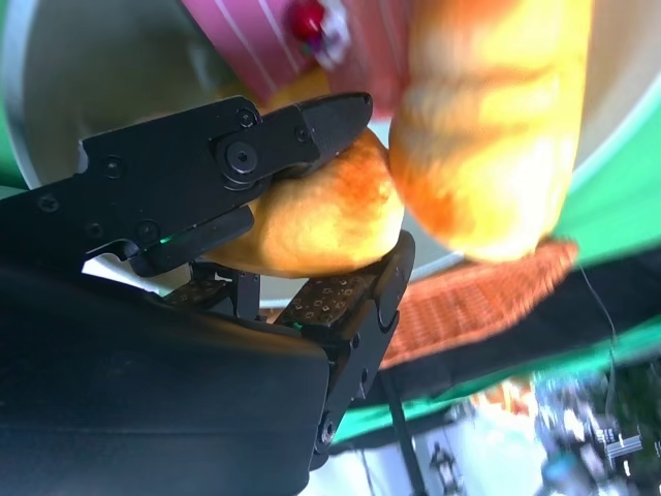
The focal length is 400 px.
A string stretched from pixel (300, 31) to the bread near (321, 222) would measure 7 cm.
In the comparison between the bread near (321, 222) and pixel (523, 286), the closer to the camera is the bread near (321, 222).
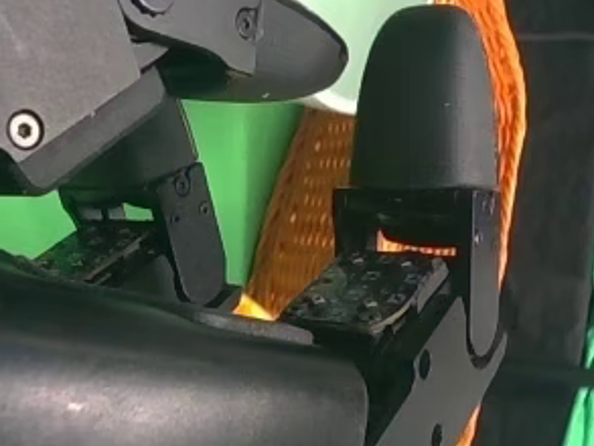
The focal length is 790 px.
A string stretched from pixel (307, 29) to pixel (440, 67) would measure 3 cm.
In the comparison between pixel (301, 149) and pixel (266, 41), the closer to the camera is pixel (266, 41).
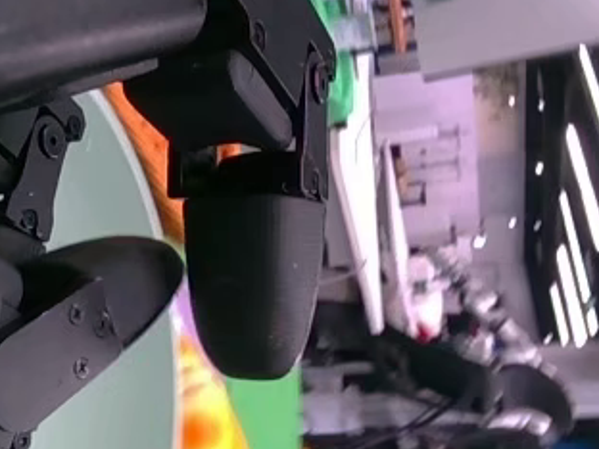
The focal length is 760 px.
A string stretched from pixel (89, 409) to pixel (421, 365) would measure 200 cm.
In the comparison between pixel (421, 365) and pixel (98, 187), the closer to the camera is pixel (98, 187).
